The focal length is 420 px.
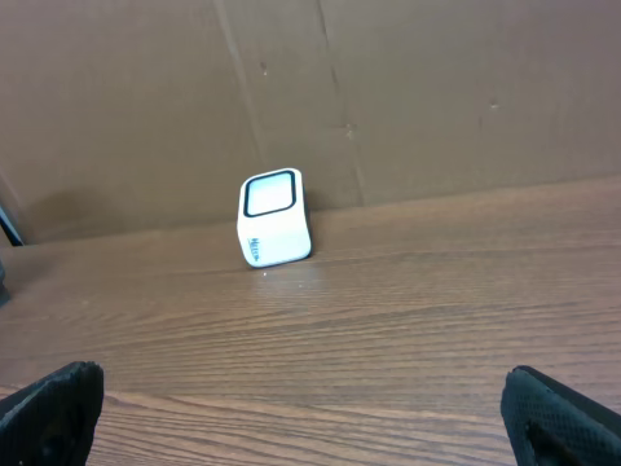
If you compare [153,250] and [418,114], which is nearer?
[418,114]

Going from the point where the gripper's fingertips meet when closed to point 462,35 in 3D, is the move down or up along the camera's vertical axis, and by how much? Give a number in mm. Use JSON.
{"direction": "up", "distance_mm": 275}

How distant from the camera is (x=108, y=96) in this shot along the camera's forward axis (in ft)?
2.300

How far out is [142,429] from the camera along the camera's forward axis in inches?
13.76

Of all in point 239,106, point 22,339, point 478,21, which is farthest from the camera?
point 239,106

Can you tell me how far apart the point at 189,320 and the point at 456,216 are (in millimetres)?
356

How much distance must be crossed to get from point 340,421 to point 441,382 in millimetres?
81

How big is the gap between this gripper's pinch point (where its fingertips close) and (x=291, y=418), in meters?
0.251

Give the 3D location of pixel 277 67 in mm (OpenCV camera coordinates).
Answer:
(-47, -235, 595)

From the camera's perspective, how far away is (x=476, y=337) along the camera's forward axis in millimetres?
351

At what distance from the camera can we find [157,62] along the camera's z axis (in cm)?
64.5

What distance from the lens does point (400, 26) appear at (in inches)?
20.66

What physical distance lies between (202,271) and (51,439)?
52.2 cm

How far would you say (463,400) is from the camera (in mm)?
299

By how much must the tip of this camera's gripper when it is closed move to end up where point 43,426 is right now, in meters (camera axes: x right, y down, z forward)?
(-0.047, 0.001, -0.020)

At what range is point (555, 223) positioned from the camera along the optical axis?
1.560ft

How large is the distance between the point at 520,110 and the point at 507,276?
0.800 feet

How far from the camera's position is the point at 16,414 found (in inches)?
2.69

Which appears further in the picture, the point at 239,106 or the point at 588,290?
the point at 239,106

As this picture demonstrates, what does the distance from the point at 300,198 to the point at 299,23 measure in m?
0.235

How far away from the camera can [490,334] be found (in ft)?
1.144

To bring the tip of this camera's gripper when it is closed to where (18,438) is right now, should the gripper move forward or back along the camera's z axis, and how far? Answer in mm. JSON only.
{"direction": "back", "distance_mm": 26}

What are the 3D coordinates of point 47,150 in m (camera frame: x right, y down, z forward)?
(-0.511, -0.160, 0.801)

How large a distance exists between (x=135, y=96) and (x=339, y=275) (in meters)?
0.467

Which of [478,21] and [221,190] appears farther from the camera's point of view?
[221,190]

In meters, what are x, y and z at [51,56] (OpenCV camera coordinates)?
(-0.439, -0.299, 0.697)

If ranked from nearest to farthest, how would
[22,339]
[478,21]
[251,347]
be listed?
[251,347] → [478,21] → [22,339]
